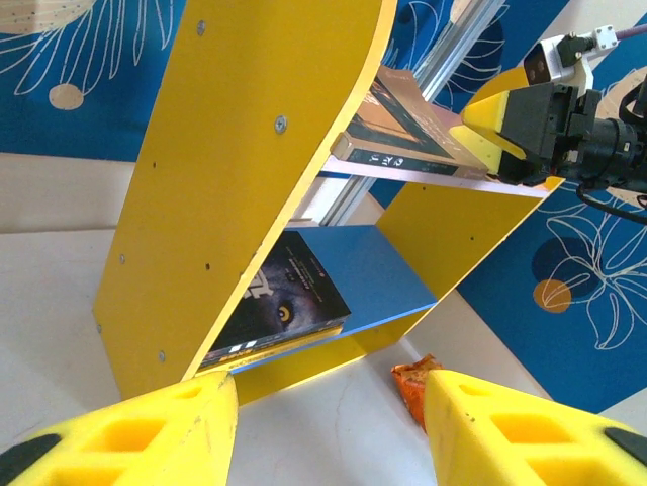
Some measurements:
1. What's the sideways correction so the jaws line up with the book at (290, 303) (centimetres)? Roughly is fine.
left by 4 cm
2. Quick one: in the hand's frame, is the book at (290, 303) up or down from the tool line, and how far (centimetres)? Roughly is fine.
down by 19 cm
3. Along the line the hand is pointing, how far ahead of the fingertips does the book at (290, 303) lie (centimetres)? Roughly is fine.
31 cm
